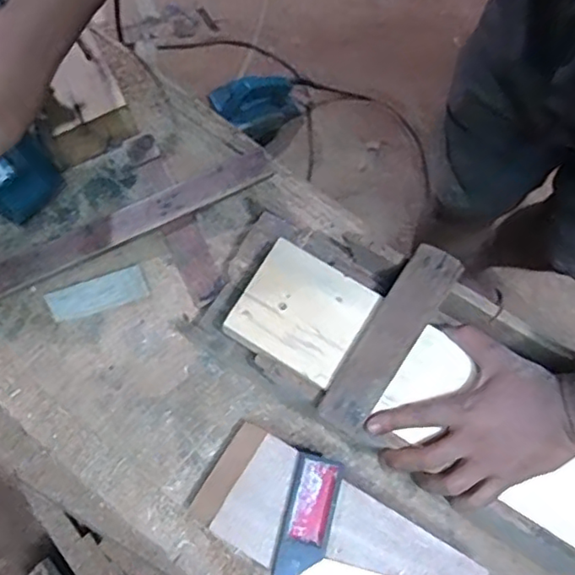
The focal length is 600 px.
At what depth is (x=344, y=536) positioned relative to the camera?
0.528 metres

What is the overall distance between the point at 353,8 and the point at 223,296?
53.03 inches

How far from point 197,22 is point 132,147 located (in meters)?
1.082

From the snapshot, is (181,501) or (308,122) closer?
(181,501)

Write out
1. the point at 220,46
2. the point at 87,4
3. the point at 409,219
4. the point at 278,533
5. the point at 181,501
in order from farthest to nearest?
the point at 220,46 > the point at 409,219 > the point at 181,501 > the point at 278,533 > the point at 87,4

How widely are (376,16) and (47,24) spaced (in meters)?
1.424

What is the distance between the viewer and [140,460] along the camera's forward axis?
23.06 inches

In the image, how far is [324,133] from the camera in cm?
150.3

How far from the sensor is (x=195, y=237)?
67.9 centimetres

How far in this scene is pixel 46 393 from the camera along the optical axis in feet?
1.991

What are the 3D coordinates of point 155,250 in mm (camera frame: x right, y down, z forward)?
(-147, -40, 664)

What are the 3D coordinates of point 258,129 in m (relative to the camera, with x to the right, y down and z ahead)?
(-0.071, -0.355, 1.423)

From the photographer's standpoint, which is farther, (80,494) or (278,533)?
(80,494)

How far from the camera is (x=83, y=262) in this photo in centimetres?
64.3

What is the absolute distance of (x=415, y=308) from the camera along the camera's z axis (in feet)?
1.834

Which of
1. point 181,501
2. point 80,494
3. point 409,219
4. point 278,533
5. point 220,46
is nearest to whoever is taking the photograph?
point 278,533

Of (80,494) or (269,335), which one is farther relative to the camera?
(80,494)

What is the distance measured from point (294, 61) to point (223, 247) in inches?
41.88

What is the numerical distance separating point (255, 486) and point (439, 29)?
1427 mm

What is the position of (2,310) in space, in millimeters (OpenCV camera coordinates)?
(-311, 25, 632)

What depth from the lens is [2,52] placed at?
42.1cm

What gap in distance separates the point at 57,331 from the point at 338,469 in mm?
328

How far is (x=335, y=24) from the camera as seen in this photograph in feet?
5.537
